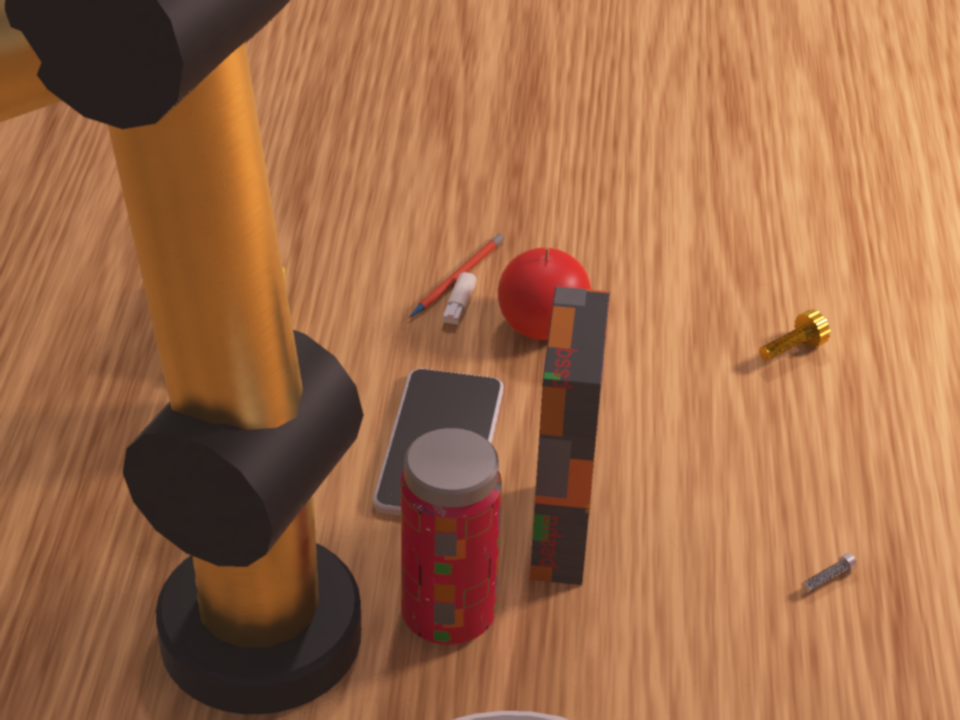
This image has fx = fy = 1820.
> the depth at the jar at (450, 535) (m)? Reply in plain English.
Its depth is about 1.10 m.
> Is the pen at (456, 274) out past 0.6 m from the camera? (yes/no)
yes
> In this picture, how far from the camera is the bolt at (830, 572) (m)? Reply in plain English.
Close to 1.22 m.
> For this image, determine the depth of the box at (568, 433). I need it in m. Reply in plain English.
Looks like 1.13 m.
> Give me the range from the camera to the spot at pixel (579, 462). I need it in m. Reply in plain English.
1.14 m, roughly.
> If I'm looking through this camera, how far away is the spot at pixel (293, 673) (m)? Reply in plain English.
The camera is 1.11 m from the spot at pixel (293, 673).
> is the spot at pixel (316, 474) more distant from the lens than the spot at pixel (808, 341)
(yes/no)
no
